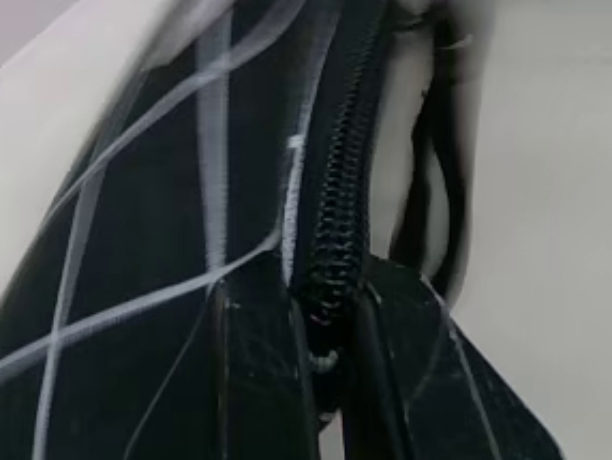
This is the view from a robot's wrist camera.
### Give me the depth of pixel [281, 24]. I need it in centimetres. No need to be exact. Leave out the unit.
13

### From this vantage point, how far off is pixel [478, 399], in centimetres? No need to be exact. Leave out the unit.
7

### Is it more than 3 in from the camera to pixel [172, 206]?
yes

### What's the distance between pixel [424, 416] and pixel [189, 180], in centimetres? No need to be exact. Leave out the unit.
7

